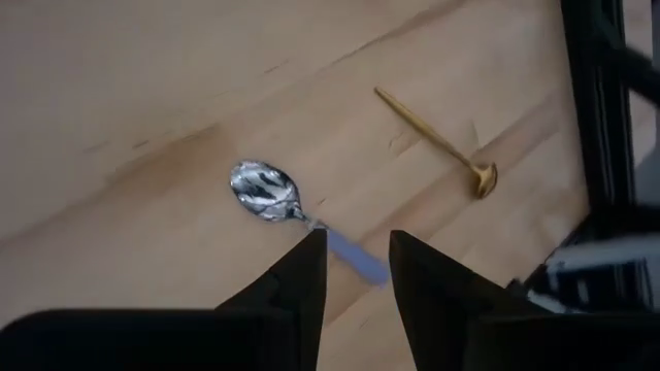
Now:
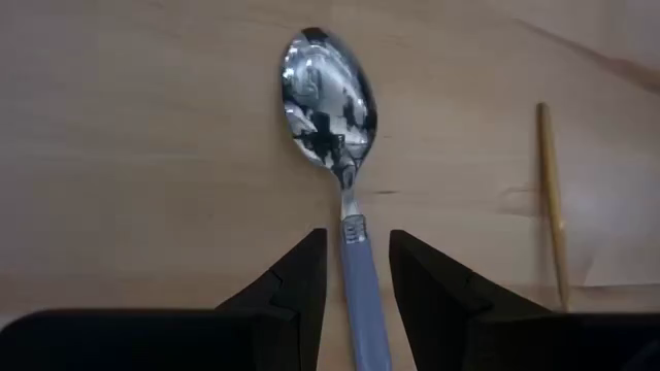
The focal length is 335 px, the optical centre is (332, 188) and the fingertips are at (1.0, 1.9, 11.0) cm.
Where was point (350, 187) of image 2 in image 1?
[305, 217]
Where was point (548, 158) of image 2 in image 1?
[397, 107]
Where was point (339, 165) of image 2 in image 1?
[289, 211]
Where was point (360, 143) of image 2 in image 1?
[290, 192]
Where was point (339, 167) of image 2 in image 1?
[289, 212]
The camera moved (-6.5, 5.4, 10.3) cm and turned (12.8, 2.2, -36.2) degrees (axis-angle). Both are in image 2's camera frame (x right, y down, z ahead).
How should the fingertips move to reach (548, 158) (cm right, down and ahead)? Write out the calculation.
Same point in image 1: (397, 107)
Lens distortion: small
With the camera's turn undone = (397, 107) rotated by (-12.8, -2.2, 36.2) degrees = (395, 227)
Disparity in x = 395 - 548 = -153 px
Pixels from centre = 395 - 332 = 63 px
Depth = (focal length × move right - pixels from centre × move ahead) / disparity = (335 × (-6.5) - 63 × 10.3) / (-153) = (-2177.5 - 648.9) / (-153) = -2826.4 / (-153) = 18.5 cm
Right of the camera ≈ 12.1 cm
Down from the camera ≈ -1.7 cm
From the fingertips = (right, down, depth) - fingertips = (12.1, -1.7, 18.5) - (1.0, 1.9, 11.0) = (11.1, -3.6, 7.5) cm
Would the fingertips close on that exact spot? no
